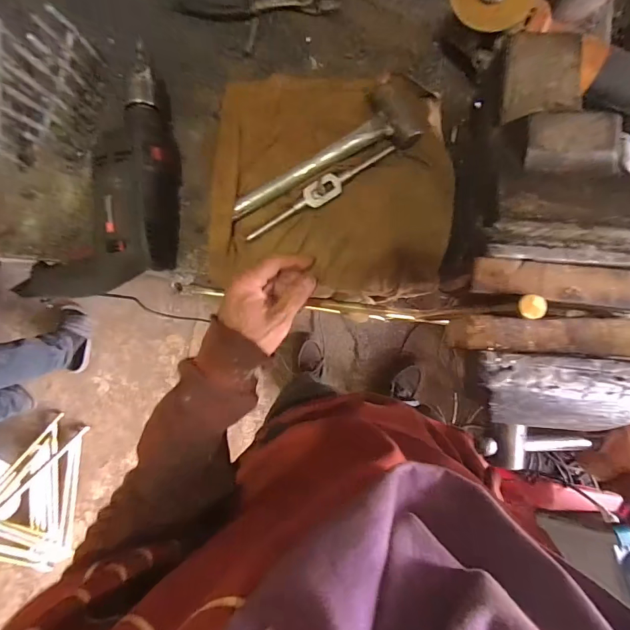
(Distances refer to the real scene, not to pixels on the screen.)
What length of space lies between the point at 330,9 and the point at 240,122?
0.561 feet

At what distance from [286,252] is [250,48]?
0.854 feet

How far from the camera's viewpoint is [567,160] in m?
0.26

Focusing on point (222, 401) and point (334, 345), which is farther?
point (334, 345)

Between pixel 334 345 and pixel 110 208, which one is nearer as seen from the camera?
pixel 110 208

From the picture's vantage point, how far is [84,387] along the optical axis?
1.34 meters

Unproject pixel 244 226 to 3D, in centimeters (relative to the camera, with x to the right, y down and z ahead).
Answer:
(-8.6, -10.8, 45.6)

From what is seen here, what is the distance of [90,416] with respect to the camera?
4.474ft

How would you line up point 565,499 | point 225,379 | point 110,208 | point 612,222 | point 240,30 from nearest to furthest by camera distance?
1. point 612,222
2. point 225,379
3. point 110,208
4. point 240,30
5. point 565,499

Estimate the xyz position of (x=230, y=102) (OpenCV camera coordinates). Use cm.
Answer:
(-10.5, -26.5, 46.4)

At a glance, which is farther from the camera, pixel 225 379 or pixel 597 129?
pixel 225 379

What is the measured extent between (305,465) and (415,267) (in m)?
0.24

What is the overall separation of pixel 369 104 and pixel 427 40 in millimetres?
111

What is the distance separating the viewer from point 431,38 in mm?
455

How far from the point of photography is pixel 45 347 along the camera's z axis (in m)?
1.16

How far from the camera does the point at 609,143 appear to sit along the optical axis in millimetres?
262

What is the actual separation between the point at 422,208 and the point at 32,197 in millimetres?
485

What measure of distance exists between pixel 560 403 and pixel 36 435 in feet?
5.33

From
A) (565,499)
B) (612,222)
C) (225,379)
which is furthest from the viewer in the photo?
(565,499)

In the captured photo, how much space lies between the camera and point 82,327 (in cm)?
132.2

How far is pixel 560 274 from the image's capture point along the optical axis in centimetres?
24.5

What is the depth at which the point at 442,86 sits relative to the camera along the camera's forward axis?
1.485ft

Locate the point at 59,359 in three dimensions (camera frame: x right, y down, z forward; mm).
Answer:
(-832, 146, 1216)
